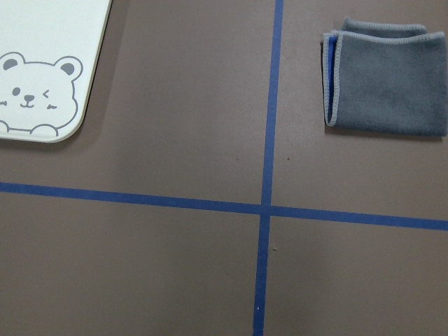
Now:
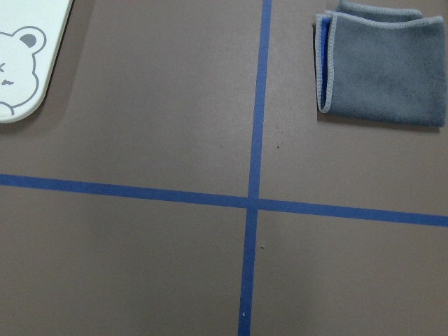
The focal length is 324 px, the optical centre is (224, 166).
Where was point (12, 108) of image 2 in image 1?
[57, 129]
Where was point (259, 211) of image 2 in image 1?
[271, 216]
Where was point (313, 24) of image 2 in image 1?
[321, 42]
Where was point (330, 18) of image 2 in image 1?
[336, 37]
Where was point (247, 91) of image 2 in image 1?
[260, 108]
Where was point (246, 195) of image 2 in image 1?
[259, 203]
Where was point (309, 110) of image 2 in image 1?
[317, 124]
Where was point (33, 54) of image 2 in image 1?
[72, 81]
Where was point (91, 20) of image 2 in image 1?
[120, 48]
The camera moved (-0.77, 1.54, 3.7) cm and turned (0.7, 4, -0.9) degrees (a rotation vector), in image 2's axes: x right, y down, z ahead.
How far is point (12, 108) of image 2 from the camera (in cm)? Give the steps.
In image 1: (57, 129)
Lens distortion: small
Without the rotation = (57, 129) rotated by (-0.7, -4, 0.9) degrees = (28, 129)
Parallax in y = 129 - 108 = 21 px
Pixels from centre = 129 - 166 = -37 px
Depth = (focal length * move down - pixels from centre * move ahead) / parallax = (324 * 1.54 - (-37) * 3.7) / 21 = (498.96 - (-136.9)) / 21 = 635.86 / 21 = 30.3 cm
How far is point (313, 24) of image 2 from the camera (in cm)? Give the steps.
In image 1: (321, 42)
Lens distortion: small
Without the rotation = (321, 42) rotated by (-0.7, -4, 0.9) degrees = (298, 50)
Parallax in y = 50 - 24 = 26 px
Pixels from centre = 50 - 166 = -116 px
Depth = (focal length * move down - pixels from centre * move ahead) / parallax = (324 * 1.54 - (-116) * 3.7) / 26 = (498.96 - (-429.2)) / 26 = 928.16 / 26 = 35.7 cm
